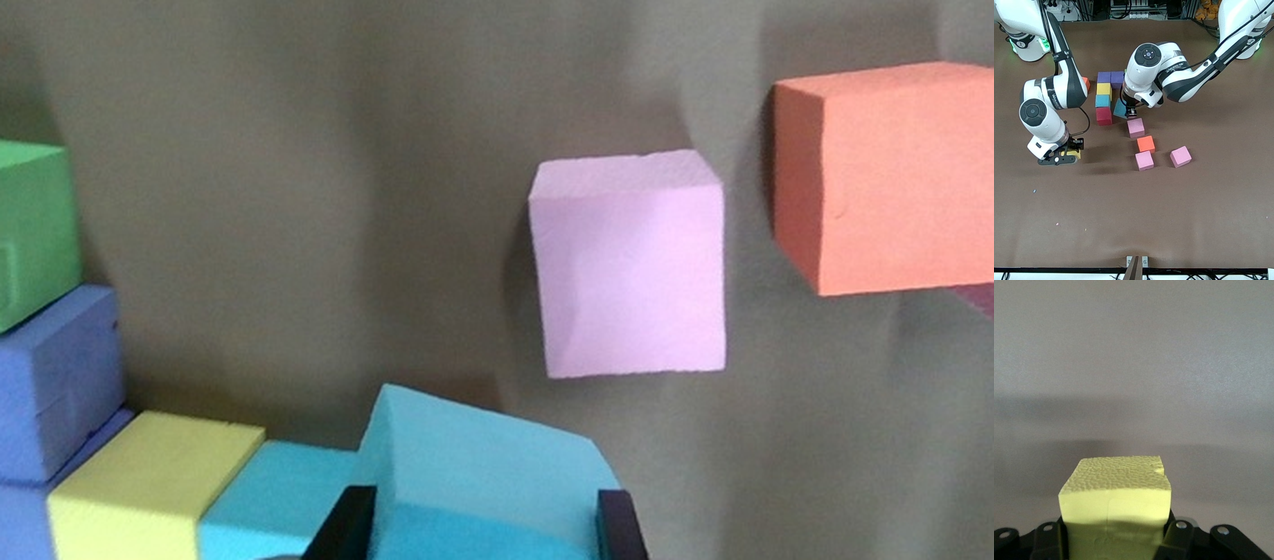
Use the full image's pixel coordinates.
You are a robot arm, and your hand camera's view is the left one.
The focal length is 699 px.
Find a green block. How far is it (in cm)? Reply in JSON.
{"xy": [4, 233], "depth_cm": 24.8}
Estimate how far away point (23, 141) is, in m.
0.285
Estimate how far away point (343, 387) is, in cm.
31.3
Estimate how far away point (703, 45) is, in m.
0.254
